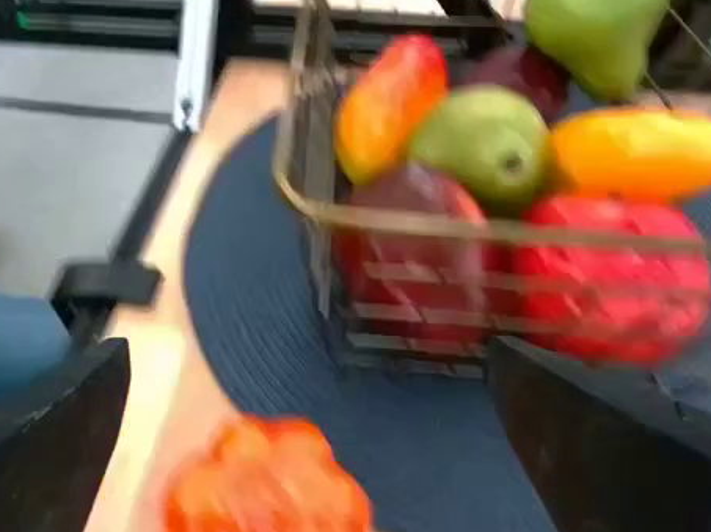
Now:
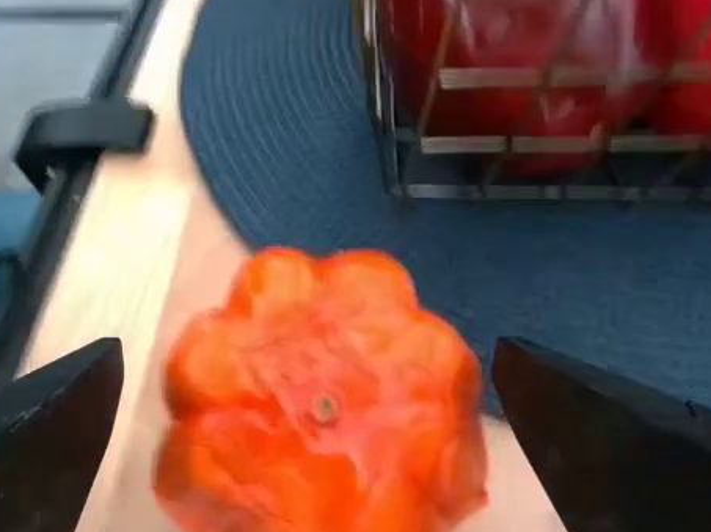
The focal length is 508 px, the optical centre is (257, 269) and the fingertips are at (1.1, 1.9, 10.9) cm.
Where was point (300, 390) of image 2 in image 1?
[253, 522]
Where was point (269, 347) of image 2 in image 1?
[234, 489]
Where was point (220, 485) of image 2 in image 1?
out of view
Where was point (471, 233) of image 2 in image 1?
[387, 397]
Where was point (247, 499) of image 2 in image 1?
out of view
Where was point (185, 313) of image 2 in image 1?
[177, 448]
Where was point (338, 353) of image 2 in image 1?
[278, 497]
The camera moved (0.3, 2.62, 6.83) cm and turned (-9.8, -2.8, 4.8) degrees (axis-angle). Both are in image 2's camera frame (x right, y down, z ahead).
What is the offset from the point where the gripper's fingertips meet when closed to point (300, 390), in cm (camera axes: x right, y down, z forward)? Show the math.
In image 1: (253, 522)
Lens distortion: small, but the shift is too small to rely on once the turn is undone
Estimated depth ≈ 9.7 cm
Right of the camera = (x - centre x) * depth / focal length = (300 - 257) * 9.7 / 508 = 0.8 cm
Down from the camera = (y - centre y) * depth / focal length = (390 - 269) * 9.7 / 508 = 2.3 cm
From the fingertips = (right, down, depth) - fingertips = (0.8, 2.3, 9.7) - (1.1, 1.9, 10.9) = (-0.3, 0.4, -1.2) cm
Is that point where the fingertips would close? yes
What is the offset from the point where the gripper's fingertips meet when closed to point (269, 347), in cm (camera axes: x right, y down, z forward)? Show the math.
In image 1: (234, 489)
Lens distortion: small
Corrected for the turn = (234, 489) rotated by (9.8, 2.8, -4.8) degrees = (273, 392)
Disparity in y = 392 - 347 = 45 px
Pixels from centre = 392 - 269 = 123 px
Depth = (focal length * move down - pixels from centre * move ahead) / disparity = (508 * 2.62 - 123 * 6.83) / 45 = (1330.96 - 840.09) / 45 = 490.87 / 45 = 10.9 cm
Right of the camera = (x - centre x) * depth / focal length = (269 - 257) * 10.9 / 508 = 0.3 cm
Down from the camera = (y - centre y) * depth / focal length = (347 - 269) * 10.9 / 508 = 1.7 cm
From the fingertips = (right, down, depth) - fingertips = (0.3, 1.7, 10.9) - (1.1, 1.9, 10.9) = (-0.8, -0.2, 0.0) cm
Is that point where the fingertips would close? yes
